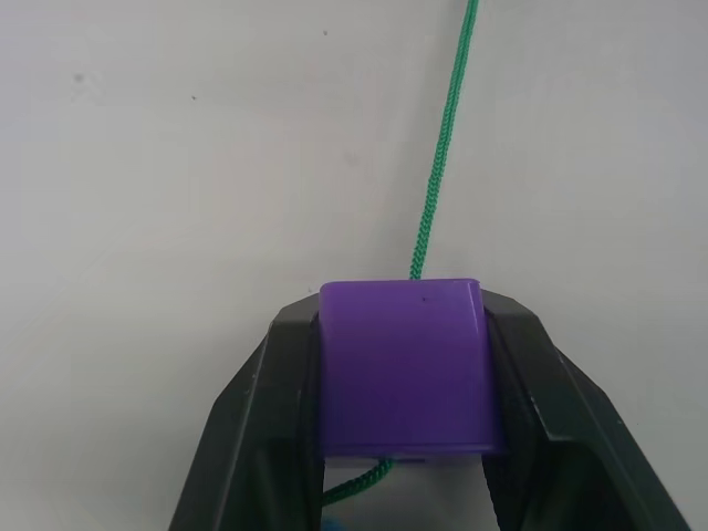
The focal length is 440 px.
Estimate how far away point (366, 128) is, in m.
0.119
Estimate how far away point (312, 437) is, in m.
0.065
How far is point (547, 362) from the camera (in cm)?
6.6
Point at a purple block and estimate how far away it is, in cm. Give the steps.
Position in the image: (409, 378)
Opposite edges: (408, 281), (412, 456)
Size in pixels = sqrt((412 - 408)**2 + (456 - 281)**2) = 175 px
Real size ~ 2.9 cm
Depth = focal length * real size / size in pixels = 440 * 2.9 / 175 = 7.3 cm
